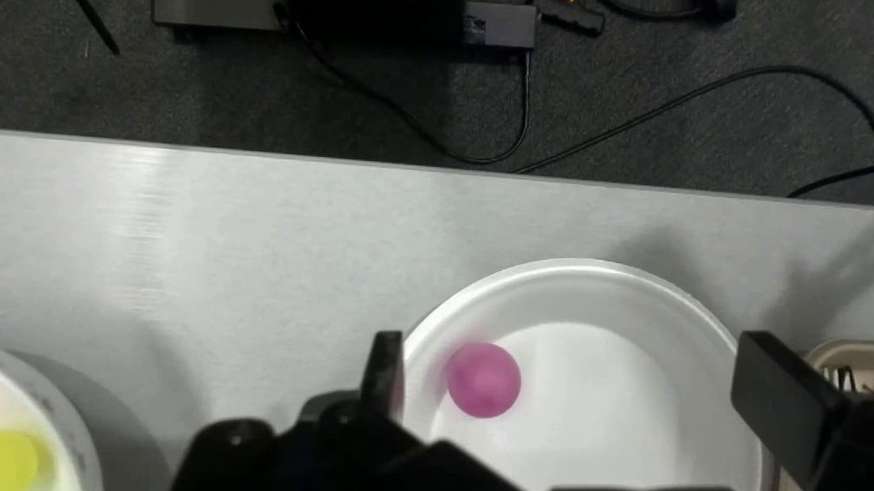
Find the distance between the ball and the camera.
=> Approx. 12.5 inches.
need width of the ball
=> Approx. 1.6 inches.
